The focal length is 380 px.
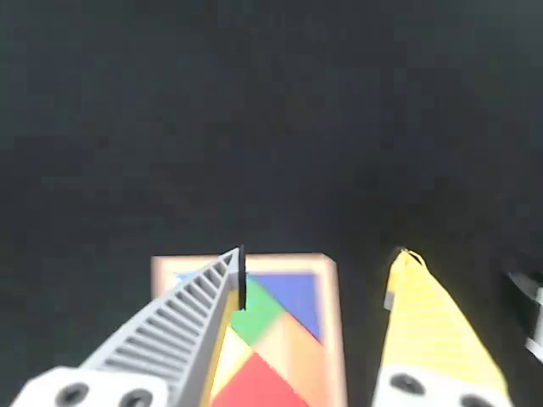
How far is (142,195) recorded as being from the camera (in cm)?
27.7

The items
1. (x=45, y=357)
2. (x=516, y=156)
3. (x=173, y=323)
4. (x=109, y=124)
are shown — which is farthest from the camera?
(x=516, y=156)

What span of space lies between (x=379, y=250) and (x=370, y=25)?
0.188 m

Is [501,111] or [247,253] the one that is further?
[501,111]

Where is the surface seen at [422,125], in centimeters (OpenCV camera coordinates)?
(12.9, -5.9, 31.2)

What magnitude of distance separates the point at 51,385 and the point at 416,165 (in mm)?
289

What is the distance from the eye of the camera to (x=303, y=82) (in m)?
0.308

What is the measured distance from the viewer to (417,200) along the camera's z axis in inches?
11.77

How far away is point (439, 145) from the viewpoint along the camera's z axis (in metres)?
0.310

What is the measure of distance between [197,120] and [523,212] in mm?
268

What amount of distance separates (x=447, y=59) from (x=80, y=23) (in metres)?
0.297

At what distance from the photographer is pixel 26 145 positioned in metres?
0.275

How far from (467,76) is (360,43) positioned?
9.4 cm

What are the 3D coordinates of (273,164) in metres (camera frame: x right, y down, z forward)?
(0.009, -0.026, 0.292)

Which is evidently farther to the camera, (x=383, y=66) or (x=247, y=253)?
(x=383, y=66)

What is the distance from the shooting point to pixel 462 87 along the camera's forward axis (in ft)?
1.058

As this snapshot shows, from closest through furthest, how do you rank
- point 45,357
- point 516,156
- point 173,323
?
point 173,323 < point 45,357 < point 516,156

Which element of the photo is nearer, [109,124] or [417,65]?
[109,124]

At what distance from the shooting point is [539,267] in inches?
11.84

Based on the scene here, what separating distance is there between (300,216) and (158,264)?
10.7cm

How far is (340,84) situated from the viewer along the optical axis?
1.022 ft

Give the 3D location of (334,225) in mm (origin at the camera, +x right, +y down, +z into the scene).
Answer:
(54, 20, 287)

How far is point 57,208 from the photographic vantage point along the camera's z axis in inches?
10.63
